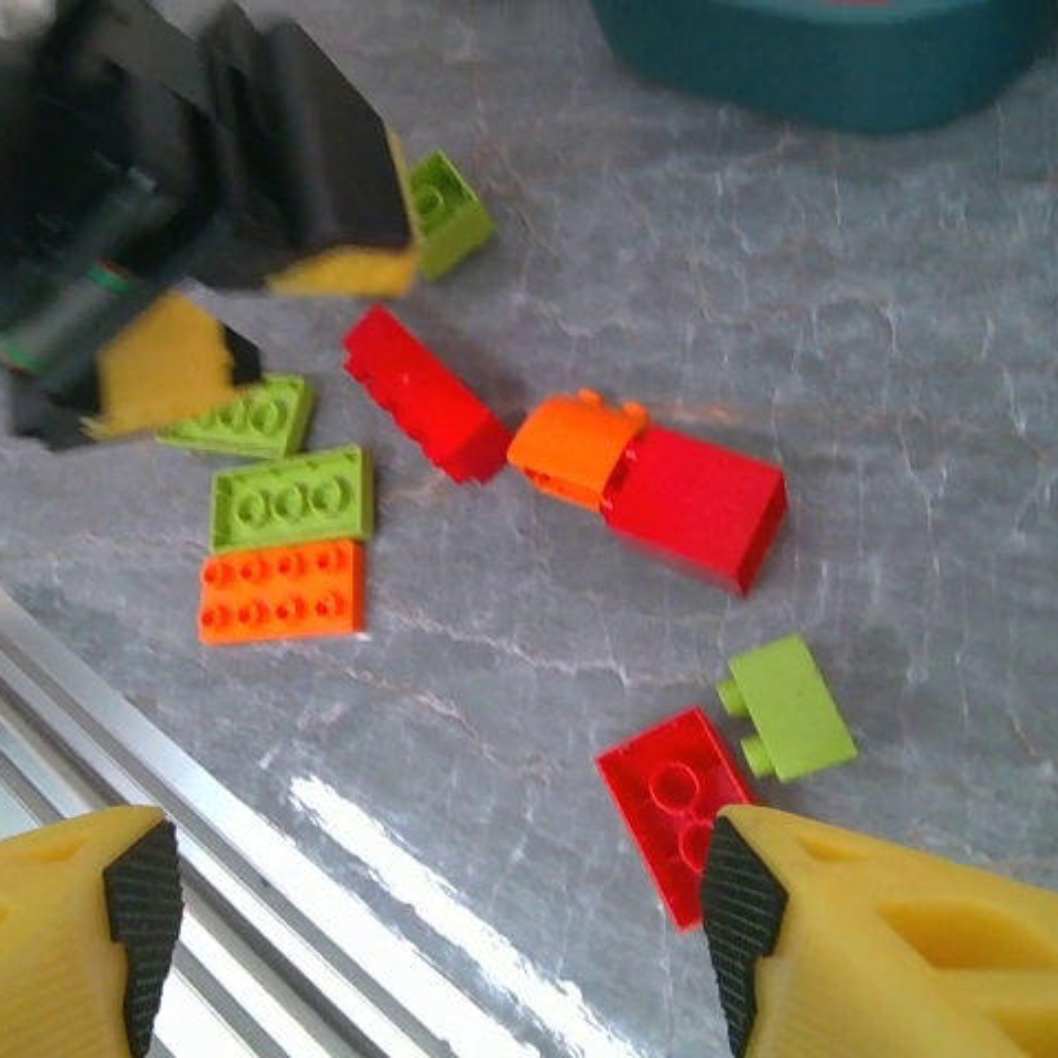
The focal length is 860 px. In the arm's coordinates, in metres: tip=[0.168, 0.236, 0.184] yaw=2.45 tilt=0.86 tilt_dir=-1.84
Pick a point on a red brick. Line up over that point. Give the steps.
Red brick: at (682, 814)
Where the gripper would land: (684, 818)
Offset right in the picture ≈ -0.001 m
Offset up in the picture ≈ 0.001 m
Picture right, in the arm's axes = (cos(yaw), sin(yaw)) = (cos(2.45), sin(2.45)) = (-0.770, 0.638)
Picture up, in the arm's axes = (-sin(yaw), cos(yaw)) = (-0.638, -0.770)
Move = offset right × picture right + offset up × picture up = -0.001 × (-0.770, 0.638) + 0.001 × (-0.638, -0.770) = (0.000, -0.001) m
New position = tip + move = (0.168, 0.236) + (0.000, -0.001) = (0.168, 0.235) m
Length of the move = √(0.000² + (-0.001)²) = 0.001 m
Already lined up (within 0.02 m)? 0.001 < 0.02, so yes
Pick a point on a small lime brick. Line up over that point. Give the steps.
Small lime brick: at (792, 706)
Where the gripper would land: (684, 818)
Offset right in the picture ≈ 0.030 m
Offset up in the picture ≈ 0.026 m
Picture right, in the arm's axes = (cos(yaw), sin(yaw)) = (cos(2.45), sin(2.45)) = (-0.770, 0.638)
Picture up, in the arm's axes = (-sin(yaw), cos(yaw)) = (-0.638, -0.770)
Move = offset right × picture right + offset up × picture up = 0.030 × (-0.770, 0.638) + 0.026 × (-0.638, -0.770) = (-0.040, -0.001) m
New position = tip + move = (0.168, 0.236) + (-0.040, -0.001) = (0.128, 0.235) m
Length of the move = √((-0.040)² + (-0.001)²) = 0.040 m
Already lined up (within 0.02 m)? 0.040 ≥ 0.02, so no
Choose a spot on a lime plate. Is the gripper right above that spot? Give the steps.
Lime plate: at (292, 497)
Where the gripper would land: (684, 818)
Offset right in the picture ≈ -0.132 m
Offset up in the picture ≈ 0.110 m
Picture right, in the arm's axes = (cos(yaw), sin(yaw)) = (cos(2.45), sin(2.45)) = (-0.770, 0.638)
Picture up, in the arm's axes = (-sin(yaw), cos(yaw)) = (-0.638, -0.770)
Move = offset right × picture right + offset up × picture up = -0.132 × (-0.770, 0.638) + 0.110 × (-0.638, -0.770) = (0.031, -0.169) m
New position = tip + move = (0.168, 0.236) + (0.031, -0.169) = (0.199, 0.067) m
Length of the move = √(0.031² + (-0.169)²) = 0.172 m
Lined up (within 0.02 m)? 0.172 ≥ 0.02, so no
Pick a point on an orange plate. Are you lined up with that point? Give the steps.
Orange plate: at (285, 591)
Where the gripper would land: (684, 818)
Offset right in the picture ≈ -0.133 m
Offset up in the picture ≈ 0.074 m
Picture right, in the arm's axes = (cos(yaw), sin(yaw)) = (cos(2.45), sin(2.45)) = (-0.770, 0.638)
Picture up, in the arm's axes = (-sin(yaw), cos(yaw)) = (-0.638, -0.770)
Move = offset right × picture right + offset up × picture up = -0.133 × (-0.770, 0.638) + 0.074 × (-0.638, -0.770) = (0.055, -0.142) m
New position = tip + move = (0.168, 0.236) + (0.055, -0.142) = (0.223, 0.094) m
Length of the move = √(0.055² + (-0.142)²) = 0.152 m
Lined up (within 0.02 m)? 0.152 ≥ 0.02, so no
